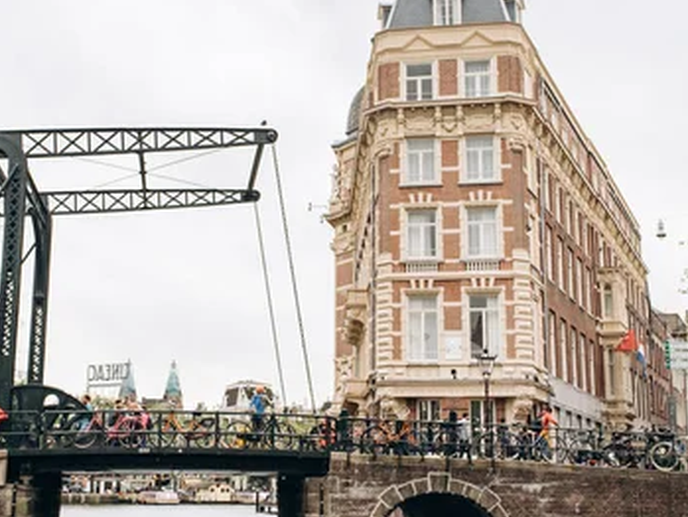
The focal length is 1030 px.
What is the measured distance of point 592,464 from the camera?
2707cm

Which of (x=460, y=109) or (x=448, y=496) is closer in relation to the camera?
(x=448, y=496)

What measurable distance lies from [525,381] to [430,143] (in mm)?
8831

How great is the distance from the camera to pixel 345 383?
42424 millimetres

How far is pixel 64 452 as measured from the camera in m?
24.4

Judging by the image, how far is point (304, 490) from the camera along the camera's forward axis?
2652 cm

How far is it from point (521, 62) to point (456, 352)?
1043 centimetres

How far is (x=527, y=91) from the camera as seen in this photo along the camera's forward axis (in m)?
36.3

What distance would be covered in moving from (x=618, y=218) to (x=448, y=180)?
81.7 ft

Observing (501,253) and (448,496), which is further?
(501,253)

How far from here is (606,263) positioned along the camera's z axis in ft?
173

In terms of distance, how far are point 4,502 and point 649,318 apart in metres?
52.6

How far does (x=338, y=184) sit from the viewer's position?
6064 cm

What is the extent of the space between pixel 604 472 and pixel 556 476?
1.20m

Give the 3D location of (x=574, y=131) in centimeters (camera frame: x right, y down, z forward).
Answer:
(1016, -561, 4561)

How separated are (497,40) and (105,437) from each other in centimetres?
1952

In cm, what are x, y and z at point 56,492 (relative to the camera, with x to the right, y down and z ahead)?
(-853, 692, 3053)

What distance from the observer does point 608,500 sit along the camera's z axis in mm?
26092

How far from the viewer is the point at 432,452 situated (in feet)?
86.3

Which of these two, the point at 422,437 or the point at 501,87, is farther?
the point at 501,87

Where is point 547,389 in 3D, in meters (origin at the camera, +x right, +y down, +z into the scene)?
(6.82, 4.40, 34.94)
